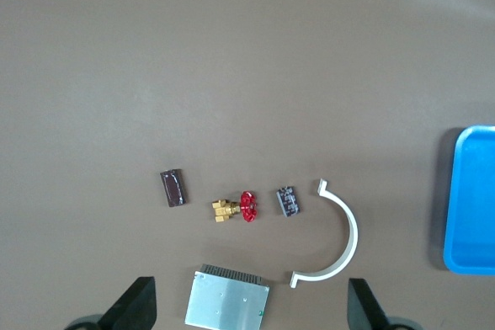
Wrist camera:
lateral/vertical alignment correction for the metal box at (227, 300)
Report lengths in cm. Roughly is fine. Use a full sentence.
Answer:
The alignment correction needed for the metal box at (227, 300) in the gripper's own frame is 7 centimetres to the left and 19 centimetres down.
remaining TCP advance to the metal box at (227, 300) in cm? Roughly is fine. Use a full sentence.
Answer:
Measured along the approach axis, the fingertips are short of the metal box at (227, 300) by 38 centimetres.
